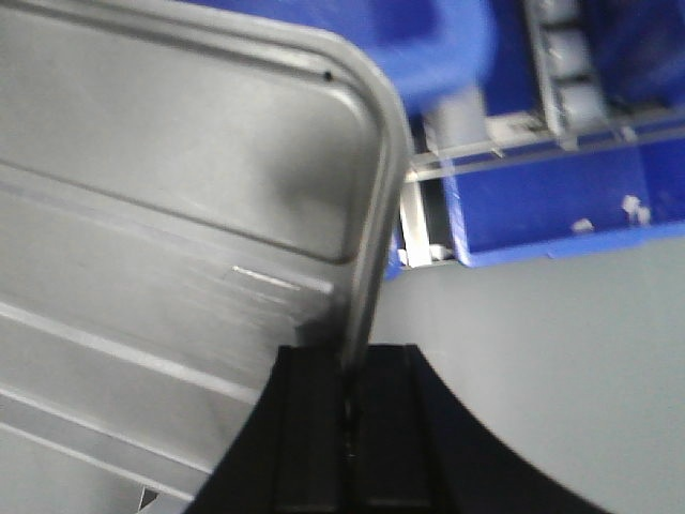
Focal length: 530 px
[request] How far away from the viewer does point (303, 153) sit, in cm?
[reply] 12.7 cm
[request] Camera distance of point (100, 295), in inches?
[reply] 6.0 in
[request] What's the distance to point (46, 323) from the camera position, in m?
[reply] 0.163 m
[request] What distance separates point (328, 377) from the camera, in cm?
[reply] 9.9 cm
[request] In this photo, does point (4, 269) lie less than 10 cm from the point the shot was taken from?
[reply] No
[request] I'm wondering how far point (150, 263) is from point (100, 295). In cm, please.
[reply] 2.1 cm
